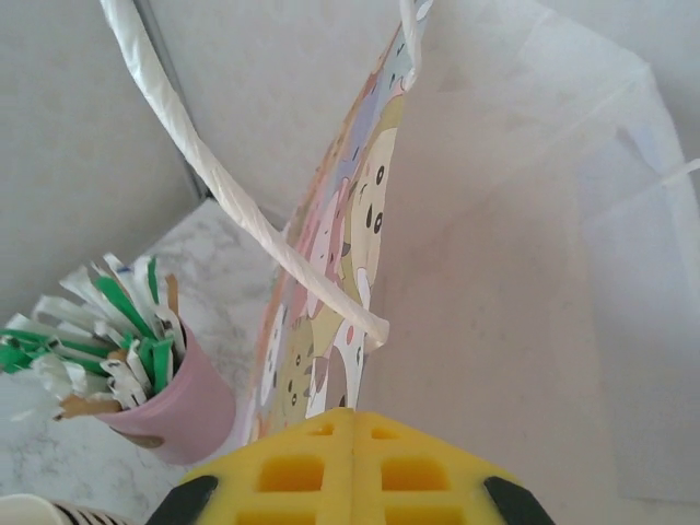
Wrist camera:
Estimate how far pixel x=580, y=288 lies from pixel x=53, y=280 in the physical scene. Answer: 0.691 m
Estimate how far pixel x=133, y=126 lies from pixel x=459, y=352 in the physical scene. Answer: 0.611 m
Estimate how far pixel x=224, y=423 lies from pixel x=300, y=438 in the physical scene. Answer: 0.442 m
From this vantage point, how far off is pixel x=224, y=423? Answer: 0.474 m
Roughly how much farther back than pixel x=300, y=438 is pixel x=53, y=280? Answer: 0.549 m
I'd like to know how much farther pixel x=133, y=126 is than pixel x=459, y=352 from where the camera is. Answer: 0.400 m
